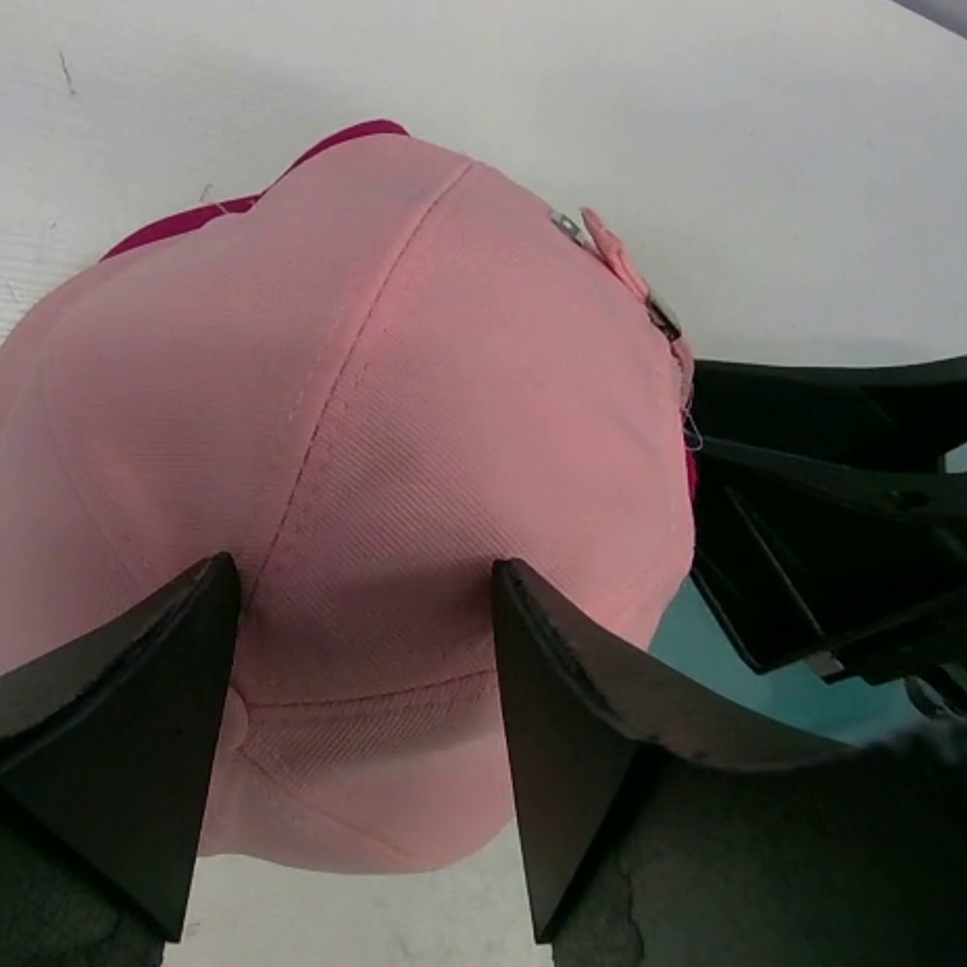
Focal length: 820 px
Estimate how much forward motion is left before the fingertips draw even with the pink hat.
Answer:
1 inch
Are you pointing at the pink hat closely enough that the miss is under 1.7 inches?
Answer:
yes
